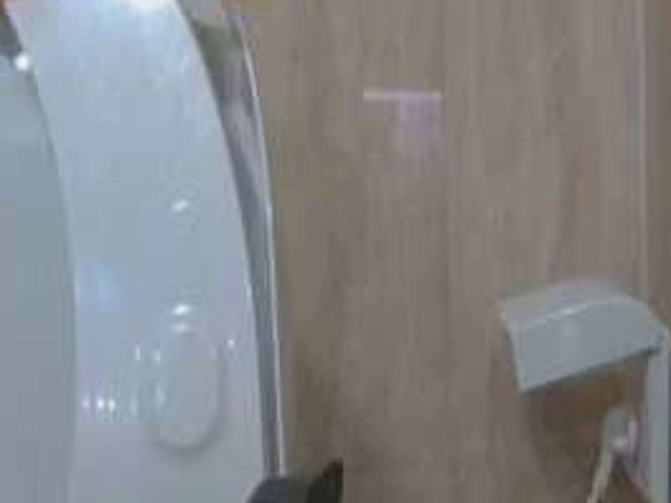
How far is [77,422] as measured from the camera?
14.75 inches

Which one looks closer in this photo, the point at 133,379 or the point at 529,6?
the point at 133,379

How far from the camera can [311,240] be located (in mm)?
704

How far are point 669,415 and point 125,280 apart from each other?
0.394 metres

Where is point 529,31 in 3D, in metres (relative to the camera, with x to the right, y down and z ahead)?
(0.169, -0.144, 0.694)

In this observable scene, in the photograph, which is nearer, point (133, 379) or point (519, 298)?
point (133, 379)

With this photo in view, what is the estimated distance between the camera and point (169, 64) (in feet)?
1.345

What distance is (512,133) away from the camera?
692mm

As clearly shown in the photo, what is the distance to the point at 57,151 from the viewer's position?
409mm

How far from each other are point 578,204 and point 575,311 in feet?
0.462

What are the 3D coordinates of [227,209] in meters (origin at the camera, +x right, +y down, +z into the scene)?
(-0.046, -0.014, 0.388)

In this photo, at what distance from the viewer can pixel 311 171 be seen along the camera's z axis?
704 millimetres

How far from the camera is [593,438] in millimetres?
677

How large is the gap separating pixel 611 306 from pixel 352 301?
0.226 metres

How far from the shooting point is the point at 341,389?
70.1cm

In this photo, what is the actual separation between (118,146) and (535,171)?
1.284 ft

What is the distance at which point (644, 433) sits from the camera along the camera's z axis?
0.603 m

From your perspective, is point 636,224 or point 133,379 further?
point 636,224

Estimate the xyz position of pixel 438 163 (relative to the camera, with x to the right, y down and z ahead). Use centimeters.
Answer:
(8.9, -5.6, 69.6)

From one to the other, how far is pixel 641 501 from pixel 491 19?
33.4cm
